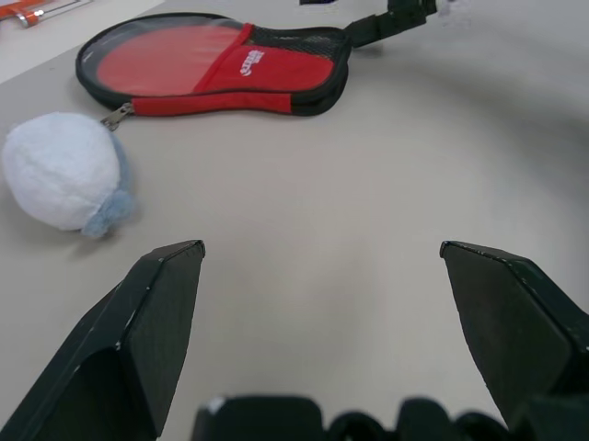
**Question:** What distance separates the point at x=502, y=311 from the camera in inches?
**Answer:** 2.9

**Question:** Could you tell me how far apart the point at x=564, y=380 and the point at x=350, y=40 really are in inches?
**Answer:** 13.6

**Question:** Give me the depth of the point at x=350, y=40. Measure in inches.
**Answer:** 13.5

